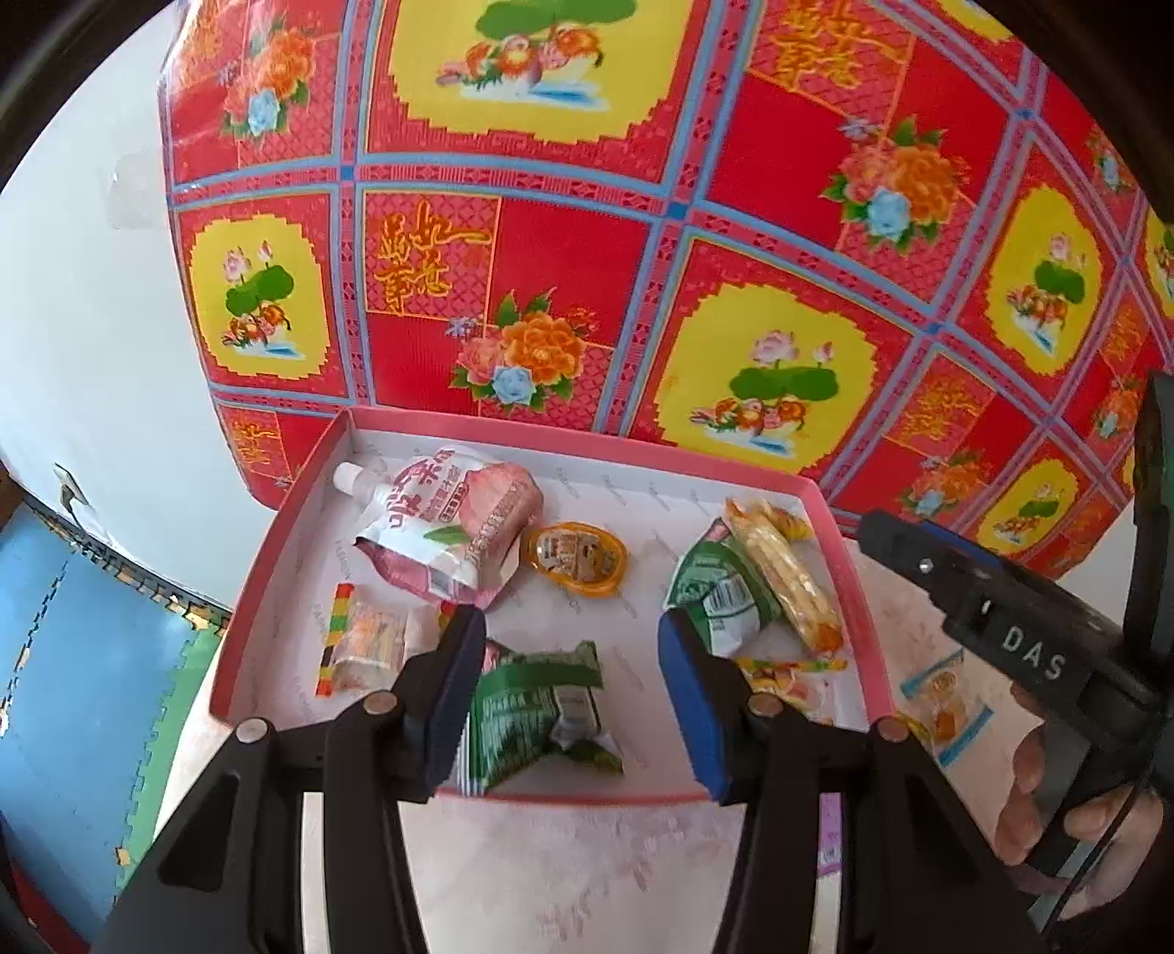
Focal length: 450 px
Determine the distance from the pink-rimmed box at (573,797) to the pink spouted pouch at (448,518). Use centimeters. Round it. -> approx 12 cm
What is the length of the orange jelly cup at its widest or tallest, whichever is longer in centimeters? Round it. -> Around 5 cm, longest side.
Which is the closer of the two, the orange jelly cup or the pink-rimmed box? -> Looks like the pink-rimmed box.
